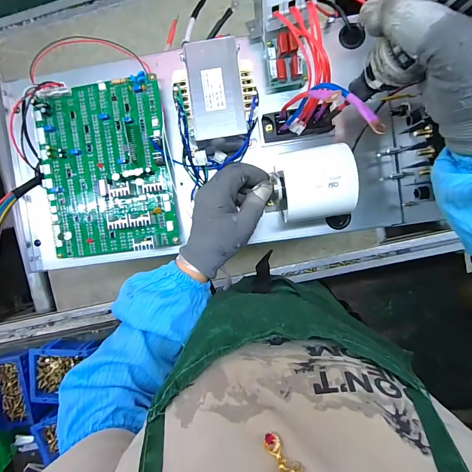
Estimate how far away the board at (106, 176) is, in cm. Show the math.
Opposite edges: (95, 82), (120, 252)
Physical size ~ 21.0 cm
Size in pixels = sqrt((120 - 95)**2 + (252 - 82)**2) = 172 px
Focal length ~ 310 px
Depth = focal length * physical size / size in pixels = 310 * 21.0 / 172 = 37.8 cm
